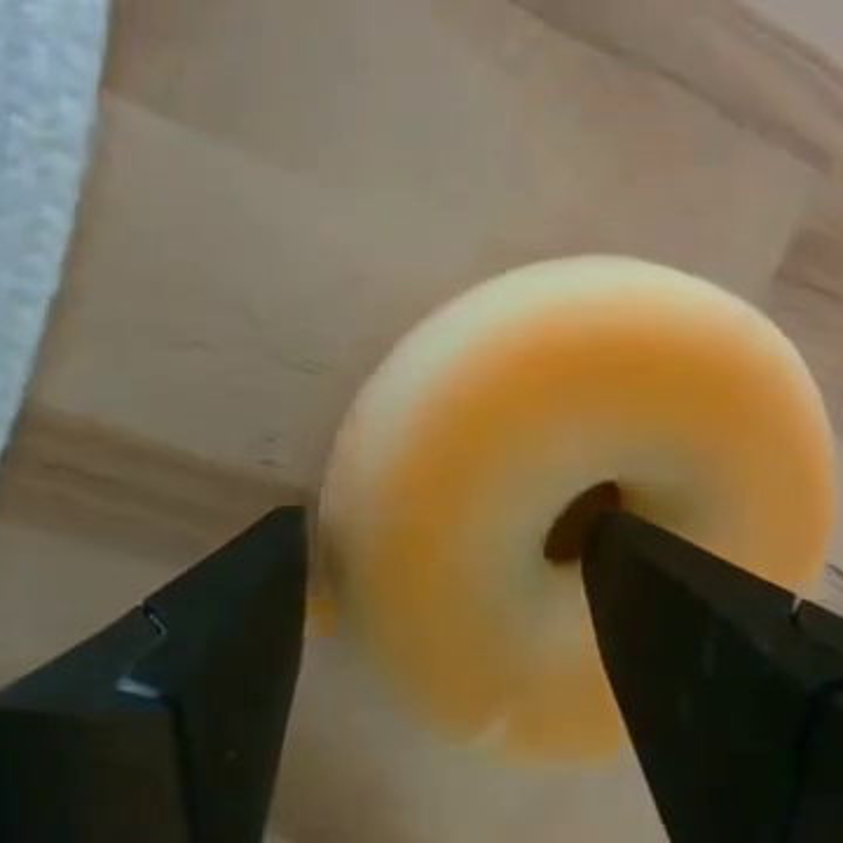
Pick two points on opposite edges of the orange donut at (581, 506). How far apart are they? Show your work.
Physical size ≈ 7.8 cm
Edge pixels: (374, 662), (767, 321)
Size in pixels = √((767 - 374)² + (662 - 321)²) = 520 px
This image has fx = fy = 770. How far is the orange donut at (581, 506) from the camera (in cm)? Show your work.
Depth = focal length · physical size / size in pixels = 770 · 7.8 / 520 = 11.6 cm
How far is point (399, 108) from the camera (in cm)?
10.9
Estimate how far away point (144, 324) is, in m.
0.107
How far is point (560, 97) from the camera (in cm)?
11.5
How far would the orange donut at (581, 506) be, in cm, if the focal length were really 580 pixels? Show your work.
Depth = focal length · physical size / size in pixels = 580 · 7.8 / 520 = 8.7 cm
